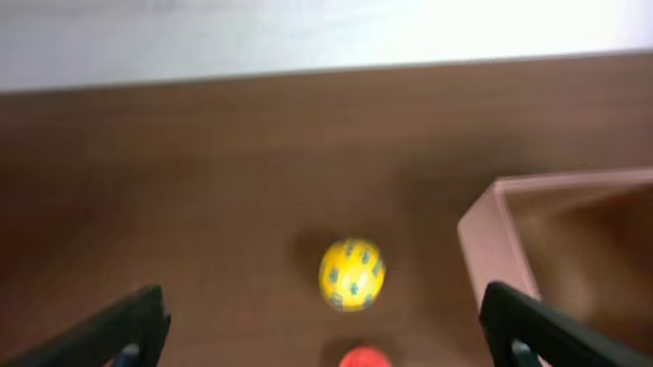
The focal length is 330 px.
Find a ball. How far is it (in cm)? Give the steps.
Location: (352, 268)
Edges: (352, 239), (352, 310)
Size in pixels = 310 − 239 = 71 px
Real size ≈ 7.1 cm
Distance = focal length × real size / size in pixels = 330 × 7.1 / 71 = 33.0 cm
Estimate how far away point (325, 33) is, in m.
0.489
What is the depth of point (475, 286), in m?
0.367
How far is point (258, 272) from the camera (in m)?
0.383
